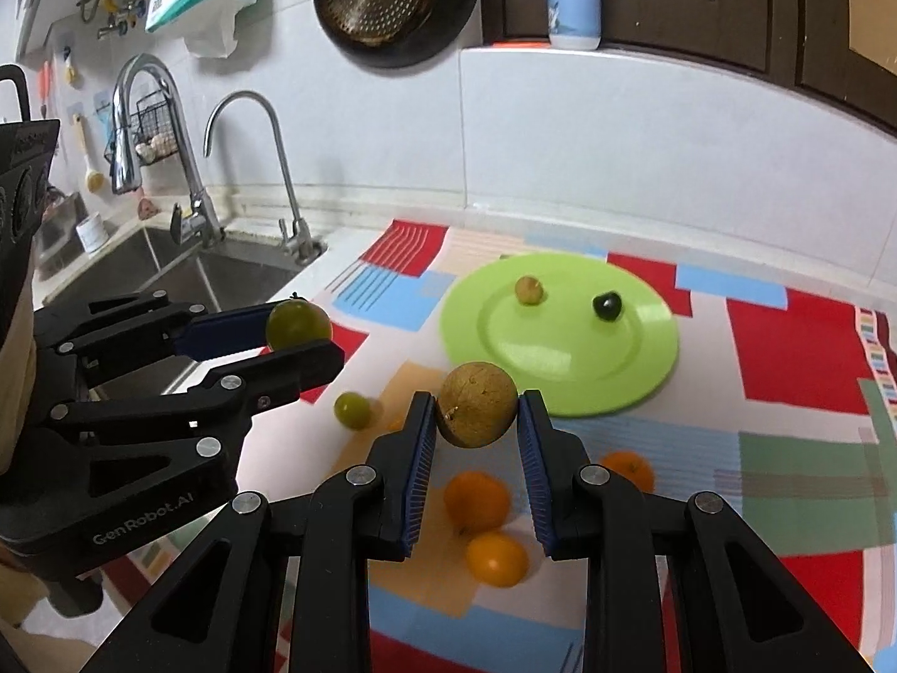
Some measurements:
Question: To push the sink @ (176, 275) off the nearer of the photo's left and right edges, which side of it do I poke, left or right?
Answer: right

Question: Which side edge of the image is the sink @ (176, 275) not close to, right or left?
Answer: right

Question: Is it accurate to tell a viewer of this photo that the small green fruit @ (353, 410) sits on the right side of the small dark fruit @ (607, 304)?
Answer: no

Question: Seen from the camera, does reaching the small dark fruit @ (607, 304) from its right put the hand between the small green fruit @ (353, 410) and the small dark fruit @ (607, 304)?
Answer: no

